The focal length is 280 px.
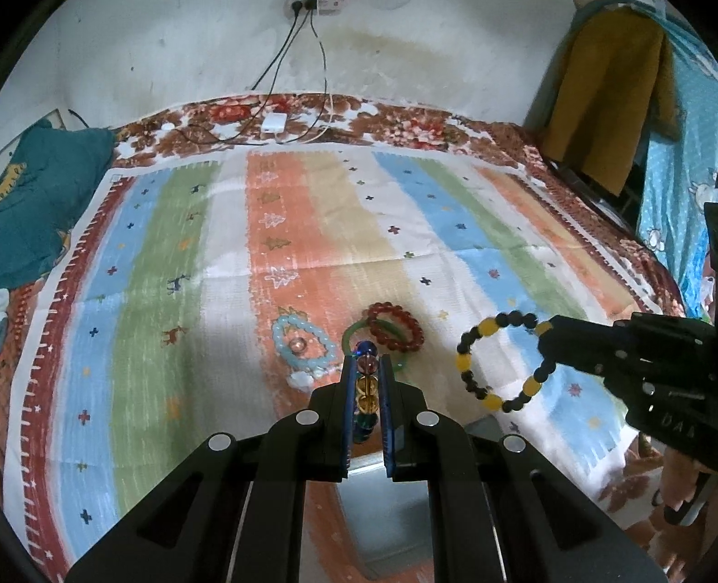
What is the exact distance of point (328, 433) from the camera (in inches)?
2.98

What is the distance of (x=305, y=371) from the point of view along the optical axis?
27.2cm

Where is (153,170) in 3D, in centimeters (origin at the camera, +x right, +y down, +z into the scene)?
(-49.3, -29.1, 49.6)

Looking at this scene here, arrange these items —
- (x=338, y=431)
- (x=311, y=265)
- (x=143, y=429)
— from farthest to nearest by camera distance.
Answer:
(x=311, y=265)
(x=143, y=429)
(x=338, y=431)

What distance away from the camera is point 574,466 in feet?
0.690

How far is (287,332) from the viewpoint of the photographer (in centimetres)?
29.8

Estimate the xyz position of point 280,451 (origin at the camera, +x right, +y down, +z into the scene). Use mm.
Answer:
(-21, 42, 63)

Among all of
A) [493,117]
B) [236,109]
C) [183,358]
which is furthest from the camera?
[493,117]

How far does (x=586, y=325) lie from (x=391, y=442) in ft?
0.417

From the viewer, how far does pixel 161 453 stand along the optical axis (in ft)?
0.584

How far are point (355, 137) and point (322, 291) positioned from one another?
0.582 metres

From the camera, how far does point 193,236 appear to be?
0.374m

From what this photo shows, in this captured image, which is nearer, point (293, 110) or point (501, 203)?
point (501, 203)

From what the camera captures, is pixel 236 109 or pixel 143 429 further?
pixel 236 109

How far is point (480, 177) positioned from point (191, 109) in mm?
952

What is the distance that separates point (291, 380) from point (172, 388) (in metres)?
0.128

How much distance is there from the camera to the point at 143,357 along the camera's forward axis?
9.32 inches

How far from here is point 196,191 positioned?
1.487 feet

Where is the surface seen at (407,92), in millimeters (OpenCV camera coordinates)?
(180, -768, 876)

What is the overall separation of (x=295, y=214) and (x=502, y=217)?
1.503 ft

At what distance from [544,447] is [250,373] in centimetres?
33.4

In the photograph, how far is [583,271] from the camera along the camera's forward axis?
0.514 meters

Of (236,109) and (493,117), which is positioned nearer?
(236,109)
